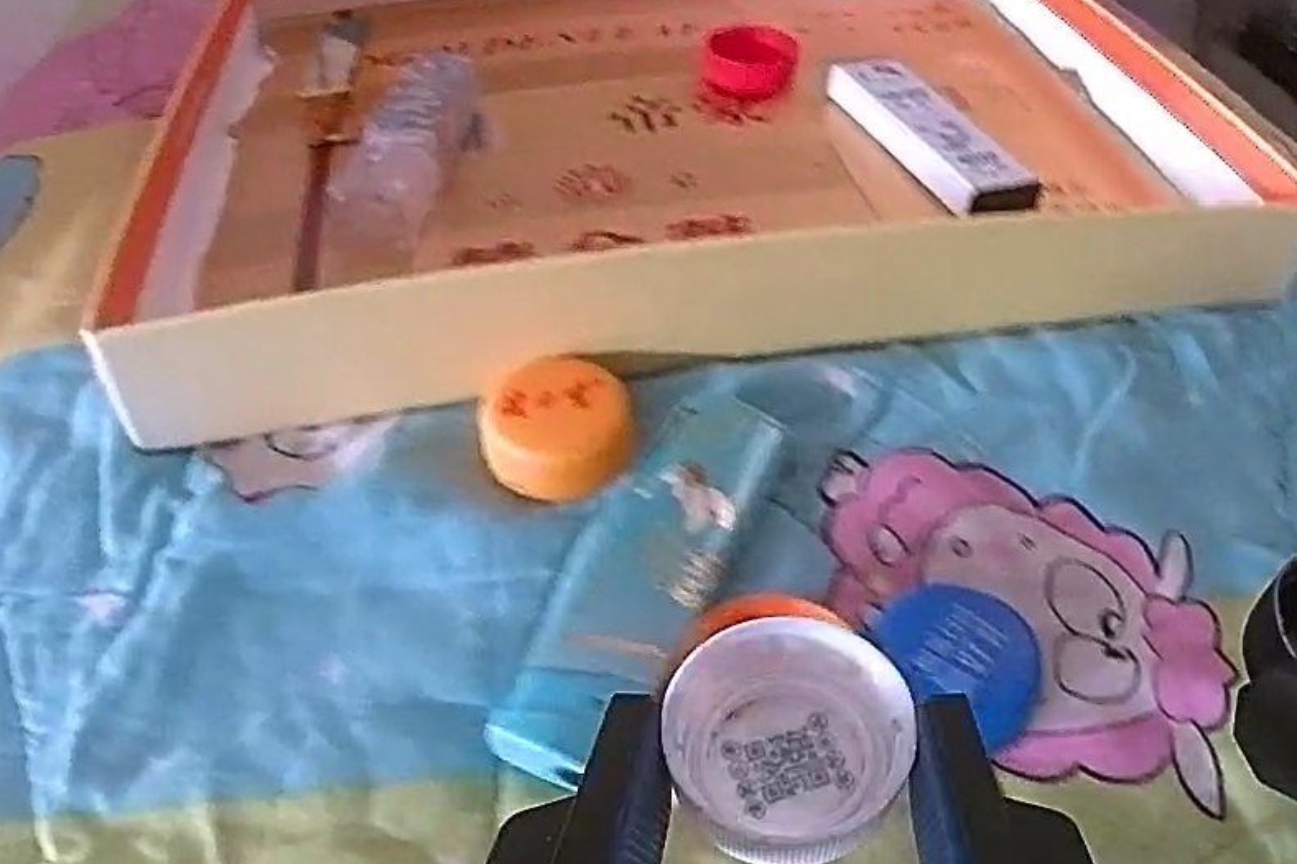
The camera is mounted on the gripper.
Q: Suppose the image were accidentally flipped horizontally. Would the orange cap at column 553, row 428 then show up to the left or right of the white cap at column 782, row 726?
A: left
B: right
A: B
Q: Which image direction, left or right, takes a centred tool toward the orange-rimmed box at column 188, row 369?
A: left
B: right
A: A
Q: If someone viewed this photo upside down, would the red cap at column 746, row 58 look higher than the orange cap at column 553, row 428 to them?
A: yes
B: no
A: B
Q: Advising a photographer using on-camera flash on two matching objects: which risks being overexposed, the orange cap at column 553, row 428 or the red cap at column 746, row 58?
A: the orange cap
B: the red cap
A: A
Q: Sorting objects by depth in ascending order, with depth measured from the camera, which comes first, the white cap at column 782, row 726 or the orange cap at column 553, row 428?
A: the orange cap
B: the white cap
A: B
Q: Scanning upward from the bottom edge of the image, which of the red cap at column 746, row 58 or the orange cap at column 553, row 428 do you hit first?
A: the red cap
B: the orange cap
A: B
